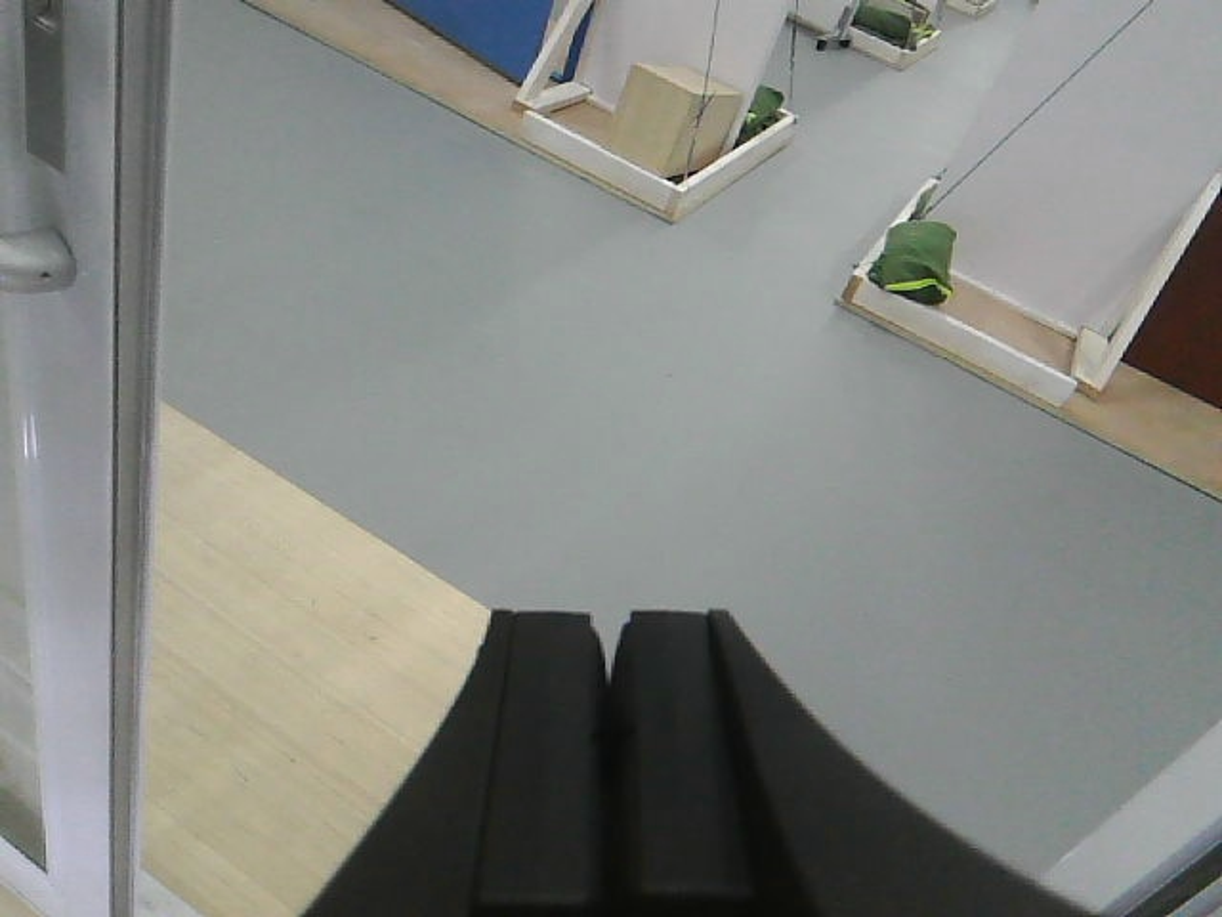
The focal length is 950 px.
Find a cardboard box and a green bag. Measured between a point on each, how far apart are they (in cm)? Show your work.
Cardboard box: at (673, 115), depth ~ 255.6 cm
Green bag: at (913, 258), depth ~ 248.1 cm
Offset across the image ~ 73.8 cm
Depth offset = 255.6 - 248.1 = 7.5 cm
Straight-line distance = sqrt(offset across the image**2 + depth offset**2) = sqrt(73.8**2 + 7.5**2) = 74.2 cm
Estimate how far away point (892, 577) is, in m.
1.698
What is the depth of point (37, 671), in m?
0.634
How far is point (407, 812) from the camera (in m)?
0.079
